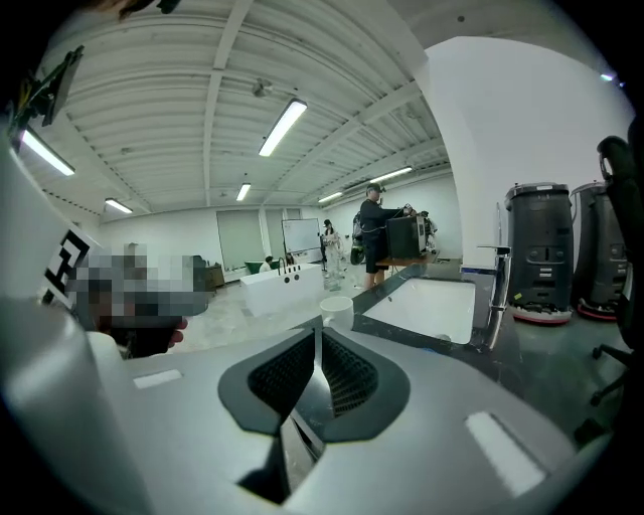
Query: Are the camera and point 290,139 separated by more than 20 feet?
Result: No
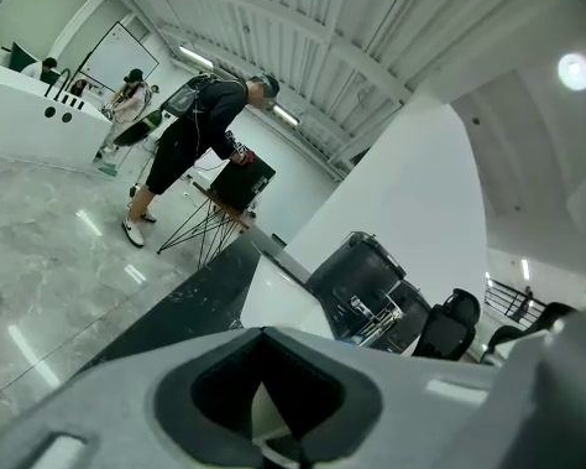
Query: Are the camera and point 420,309 separated by more than 8.1 feet?
Result: No
